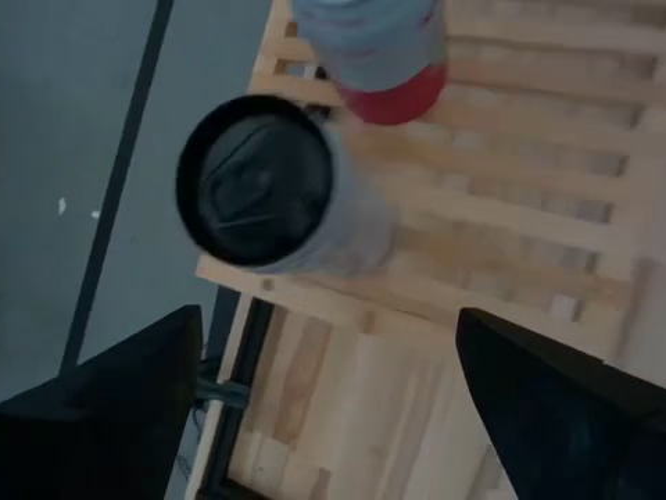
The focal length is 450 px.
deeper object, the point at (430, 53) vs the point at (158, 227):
The point at (158, 227)
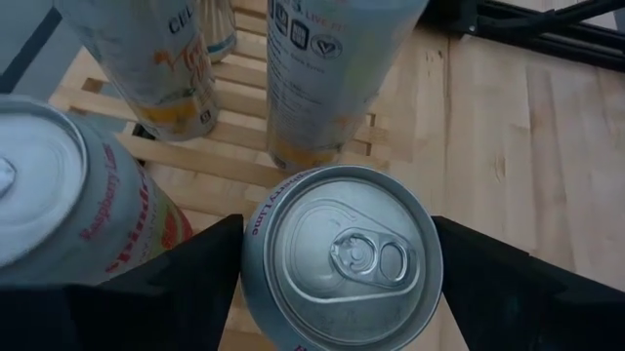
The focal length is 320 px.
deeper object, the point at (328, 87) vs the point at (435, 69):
The point at (435, 69)
